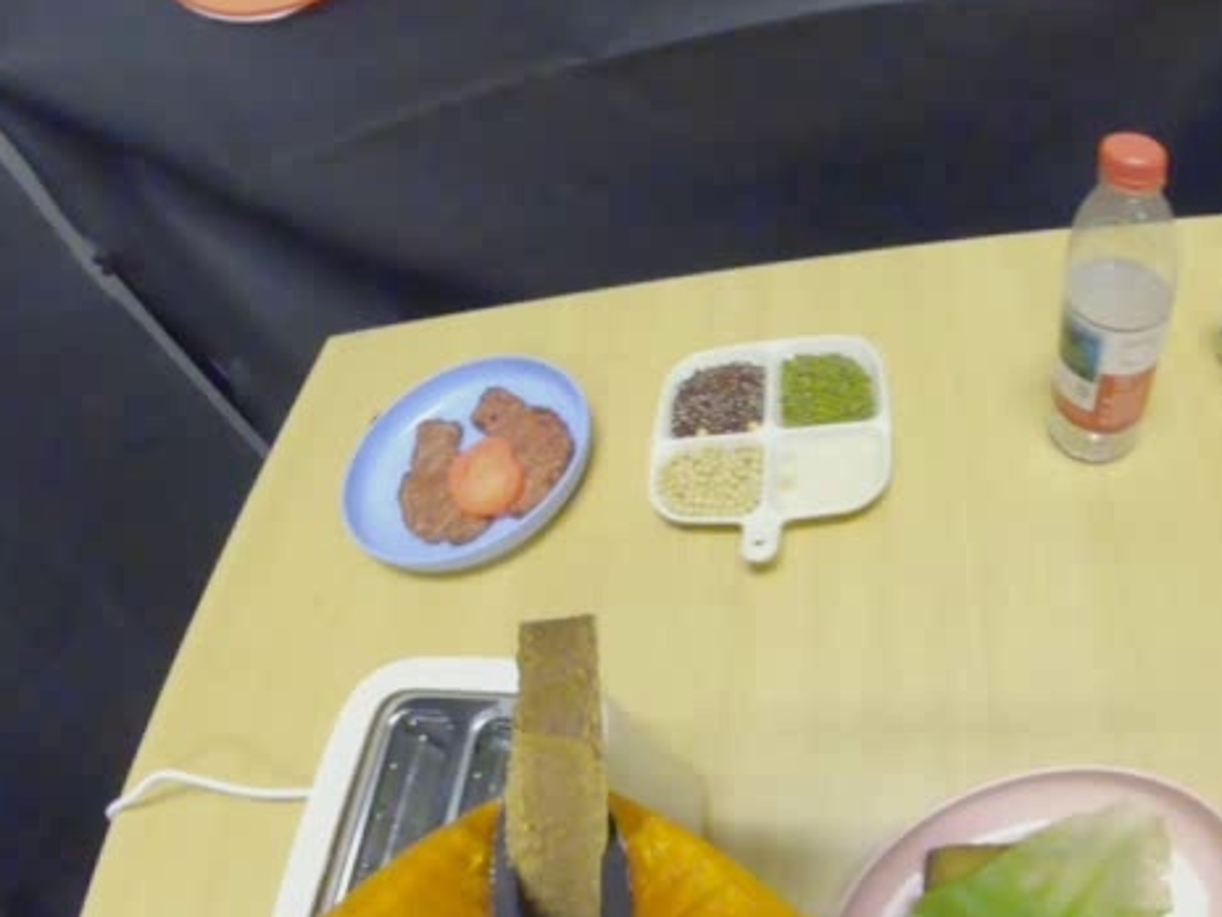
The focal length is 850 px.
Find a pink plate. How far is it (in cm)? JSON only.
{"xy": [1212, 905], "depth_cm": 25.2}
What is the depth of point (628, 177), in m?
0.77
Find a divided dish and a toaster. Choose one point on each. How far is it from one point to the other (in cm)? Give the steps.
Divided dish: pixel (844, 465), depth ≈ 52.1 cm
Toaster: pixel (422, 778), depth ≈ 32.1 cm
Difference across the image ≈ 27.0 cm
Depth difference = 52.1 - 32.1 = 20.0 cm
Total distance = √(difference across the image² + depth difference²) = √(27.0² + 20.0²) = 33.6 cm
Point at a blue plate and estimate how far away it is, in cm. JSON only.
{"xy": [383, 483], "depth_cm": 64.3}
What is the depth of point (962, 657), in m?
0.42
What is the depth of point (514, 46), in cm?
66.5
